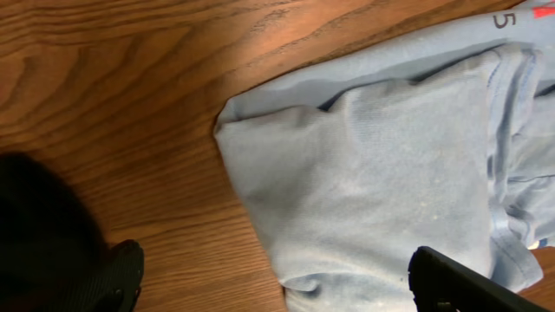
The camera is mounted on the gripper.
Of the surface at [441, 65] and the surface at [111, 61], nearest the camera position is the surface at [111, 61].
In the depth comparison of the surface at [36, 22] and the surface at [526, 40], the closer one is the surface at [36, 22].
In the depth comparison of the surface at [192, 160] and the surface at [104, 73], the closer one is the surface at [104, 73].
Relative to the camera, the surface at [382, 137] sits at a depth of 181 mm.
